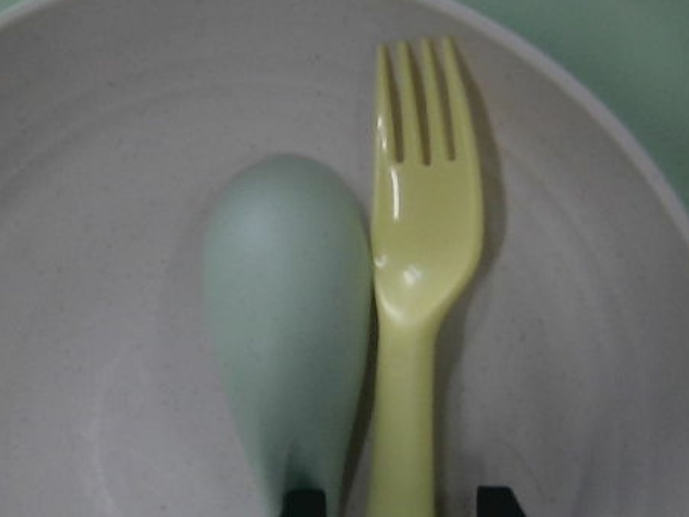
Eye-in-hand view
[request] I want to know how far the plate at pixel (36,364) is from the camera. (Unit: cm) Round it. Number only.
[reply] 16
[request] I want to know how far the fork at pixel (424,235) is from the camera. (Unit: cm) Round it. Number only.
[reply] 15
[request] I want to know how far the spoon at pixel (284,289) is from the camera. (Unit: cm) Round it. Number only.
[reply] 15
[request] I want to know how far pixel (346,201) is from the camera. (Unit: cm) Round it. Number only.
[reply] 15
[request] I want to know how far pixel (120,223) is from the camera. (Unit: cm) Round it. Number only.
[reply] 16
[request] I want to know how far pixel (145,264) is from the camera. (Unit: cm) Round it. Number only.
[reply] 16
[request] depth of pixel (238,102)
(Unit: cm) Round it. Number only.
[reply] 15
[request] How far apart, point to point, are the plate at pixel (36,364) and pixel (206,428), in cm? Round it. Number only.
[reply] 4
